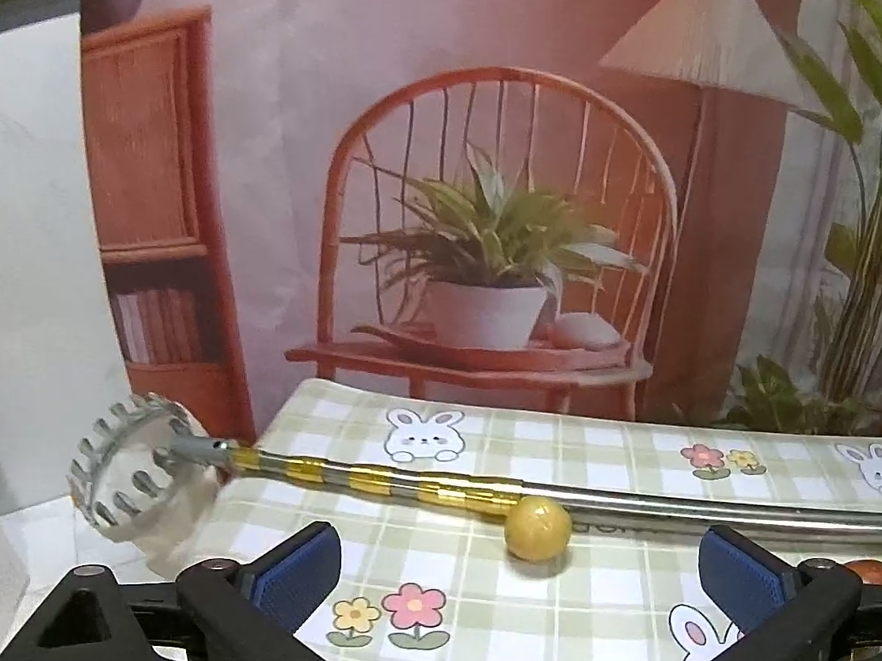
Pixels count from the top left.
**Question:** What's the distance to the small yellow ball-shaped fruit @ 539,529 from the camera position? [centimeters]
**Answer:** Roughly 38.6 cm from the viewpoint.

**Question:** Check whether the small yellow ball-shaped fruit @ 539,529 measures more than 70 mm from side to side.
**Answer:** No

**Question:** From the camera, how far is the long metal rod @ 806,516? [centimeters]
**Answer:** 41.9 cm or so.

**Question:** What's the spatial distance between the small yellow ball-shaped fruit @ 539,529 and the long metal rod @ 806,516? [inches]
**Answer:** Close to 8.4 in.

